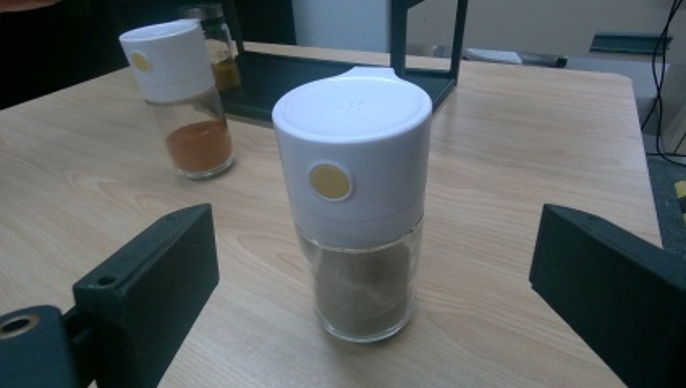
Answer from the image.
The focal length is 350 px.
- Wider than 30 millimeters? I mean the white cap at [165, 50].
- yes
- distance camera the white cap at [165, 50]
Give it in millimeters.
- ~270 millimeters
